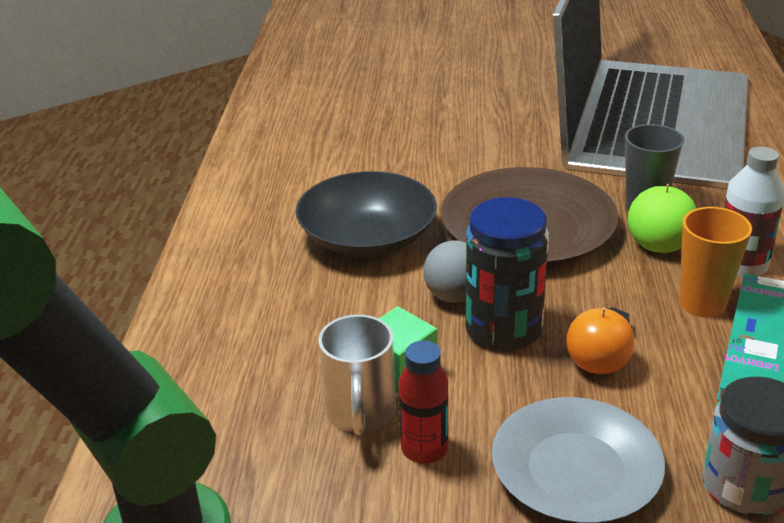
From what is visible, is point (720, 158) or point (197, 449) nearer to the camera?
point (197, 449)

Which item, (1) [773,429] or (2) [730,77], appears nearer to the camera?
(1) [773,429]

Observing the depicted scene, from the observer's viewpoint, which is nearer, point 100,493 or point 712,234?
point 100,493

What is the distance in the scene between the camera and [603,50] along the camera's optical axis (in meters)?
1.637

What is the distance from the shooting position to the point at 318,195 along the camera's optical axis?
123.7 cm

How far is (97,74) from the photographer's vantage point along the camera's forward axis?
3500 millimetres

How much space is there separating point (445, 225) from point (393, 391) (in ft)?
0.954

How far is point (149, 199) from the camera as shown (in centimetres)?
295.8

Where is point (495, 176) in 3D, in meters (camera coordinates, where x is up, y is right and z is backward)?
(0.106, 0.129, -1.285)

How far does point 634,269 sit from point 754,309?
14.3 centimetres

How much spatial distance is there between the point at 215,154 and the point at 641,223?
1.924ft

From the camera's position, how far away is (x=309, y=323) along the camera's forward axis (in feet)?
3.577

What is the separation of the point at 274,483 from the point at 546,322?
13.51 inches

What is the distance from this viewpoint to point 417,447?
0.910 metres

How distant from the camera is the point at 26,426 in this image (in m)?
2.210

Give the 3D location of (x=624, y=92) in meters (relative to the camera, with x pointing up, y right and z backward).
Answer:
(0.243, 0.335, -1.483)

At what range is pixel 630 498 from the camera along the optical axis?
0.862 metres
